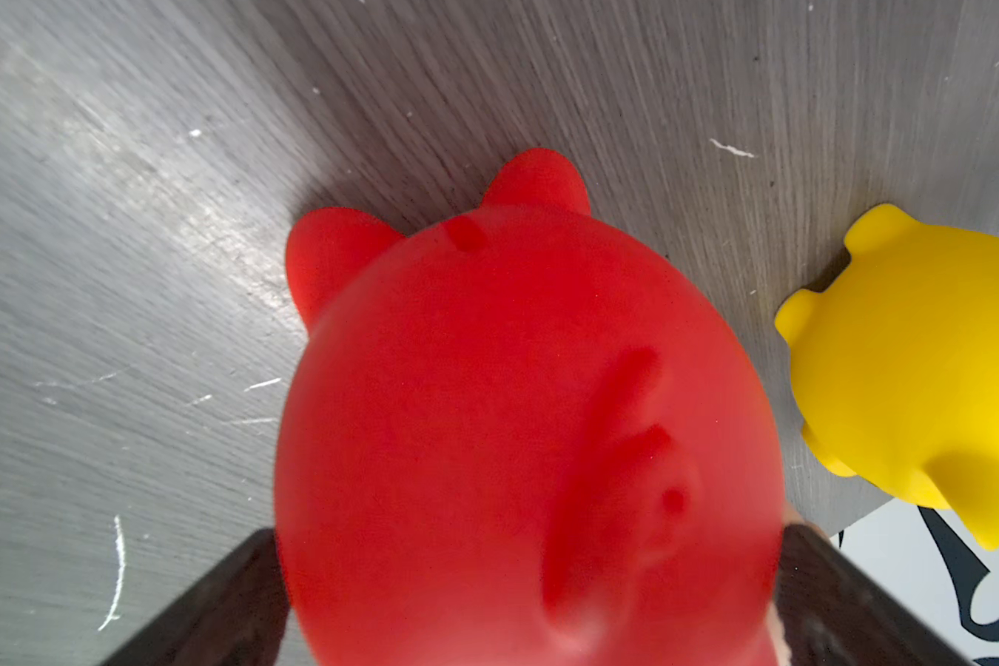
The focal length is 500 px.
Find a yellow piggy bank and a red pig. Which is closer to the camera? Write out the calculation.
Yellow piggy bank: pixel (960, 363), depth ≈ 17.9 cm
Red pig: pixel (530, 487), depth ≈ 7.1 cm
Depths: 7.1 < 17.9
Closer: red pig
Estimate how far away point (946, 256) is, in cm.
19.6
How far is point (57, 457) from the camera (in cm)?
14.5
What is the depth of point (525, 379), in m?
0.074
